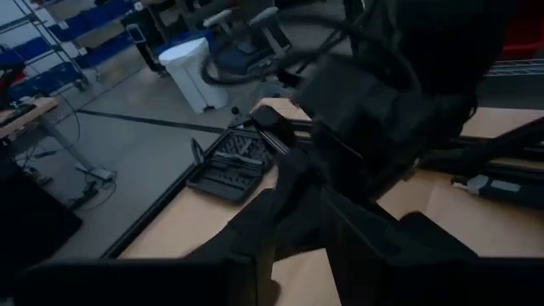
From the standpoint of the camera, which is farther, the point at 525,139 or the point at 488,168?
the point at 488,168

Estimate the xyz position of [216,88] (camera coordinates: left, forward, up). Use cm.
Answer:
(54.8, 261.6, 63.3)

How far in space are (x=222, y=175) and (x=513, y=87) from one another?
1590 mm

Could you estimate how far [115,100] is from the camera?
13.281 feet

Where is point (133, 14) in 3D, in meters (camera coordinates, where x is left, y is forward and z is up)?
(1.807, 3.492, 1.813)

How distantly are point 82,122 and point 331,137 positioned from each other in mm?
4488

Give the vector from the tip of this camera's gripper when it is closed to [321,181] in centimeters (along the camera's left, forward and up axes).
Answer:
(-2.4, 8.4, 0.1)

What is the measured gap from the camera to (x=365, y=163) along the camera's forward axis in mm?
181

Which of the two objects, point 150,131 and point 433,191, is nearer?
point 433,191

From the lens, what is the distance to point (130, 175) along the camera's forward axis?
7.644ft

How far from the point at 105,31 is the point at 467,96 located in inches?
238.47

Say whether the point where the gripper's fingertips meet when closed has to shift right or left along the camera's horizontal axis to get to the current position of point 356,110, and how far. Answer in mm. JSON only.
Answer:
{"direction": "right", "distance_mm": 34}

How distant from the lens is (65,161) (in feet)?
9.71

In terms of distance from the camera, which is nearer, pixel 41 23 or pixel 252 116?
pixel 252 116

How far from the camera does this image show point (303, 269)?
0.40 metres

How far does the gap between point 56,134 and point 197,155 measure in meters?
2.35

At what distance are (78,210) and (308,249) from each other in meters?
2.58

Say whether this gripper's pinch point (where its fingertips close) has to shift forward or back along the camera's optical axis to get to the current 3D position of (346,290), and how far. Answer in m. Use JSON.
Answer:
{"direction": "back", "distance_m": 0.029}

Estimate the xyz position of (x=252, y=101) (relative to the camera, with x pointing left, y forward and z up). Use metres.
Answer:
(0.197, 2.580, 0.503)

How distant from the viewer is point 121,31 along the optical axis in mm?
5034

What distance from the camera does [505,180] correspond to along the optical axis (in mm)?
378

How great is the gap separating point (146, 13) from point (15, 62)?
2.35 meters

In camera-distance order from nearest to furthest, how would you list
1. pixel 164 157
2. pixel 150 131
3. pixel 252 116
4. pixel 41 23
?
pixel 252 116 < pixel 164 157 < pixel 150 131 < pixel 41 23

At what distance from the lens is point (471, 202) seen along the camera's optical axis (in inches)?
15.52

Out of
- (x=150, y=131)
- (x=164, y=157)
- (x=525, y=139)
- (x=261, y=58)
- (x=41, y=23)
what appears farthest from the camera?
(x=41, y=23)

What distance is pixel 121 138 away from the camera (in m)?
2.94

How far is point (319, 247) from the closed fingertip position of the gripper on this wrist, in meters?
0.08
